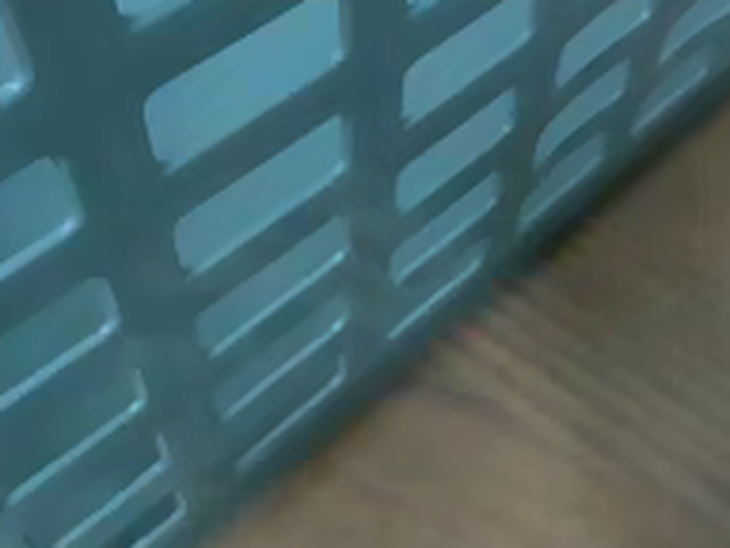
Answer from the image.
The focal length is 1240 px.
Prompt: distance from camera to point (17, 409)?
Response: Approximately 16.7 centimeters.

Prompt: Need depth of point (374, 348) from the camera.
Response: Somewhere near 24.6 centimeters.

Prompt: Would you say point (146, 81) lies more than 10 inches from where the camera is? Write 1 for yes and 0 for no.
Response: 0

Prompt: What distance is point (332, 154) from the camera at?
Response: Approximately 17.9 centimeters.

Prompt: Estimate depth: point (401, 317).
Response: Somewhere near 24.4 centimeters.

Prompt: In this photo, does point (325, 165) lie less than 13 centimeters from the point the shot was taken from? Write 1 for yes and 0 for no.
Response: 0

